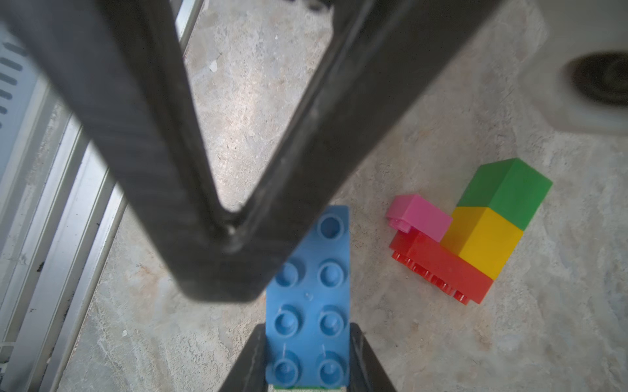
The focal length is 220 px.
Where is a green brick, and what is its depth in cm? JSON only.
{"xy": [507, 187], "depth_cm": 15.7}
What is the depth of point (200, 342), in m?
0.18
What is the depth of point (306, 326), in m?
0.08
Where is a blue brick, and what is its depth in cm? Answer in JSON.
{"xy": [308, 289], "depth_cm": 8.6}
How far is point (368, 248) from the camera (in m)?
0.19
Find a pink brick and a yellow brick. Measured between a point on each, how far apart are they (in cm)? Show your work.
Pink brick: at (413, 211), depth ≈ 15.9 cm
Yellow brick: at (480, 237), depth ≈ 15.8 cm
Gap in the image plane ≈ 5.2 cm
Depth gap = 15.9 - 15.8 = 0.1 cm
Distance = √(gap in the image plane² + depth gap²) = √(5.2² + 0.1²) = 5.2 cm
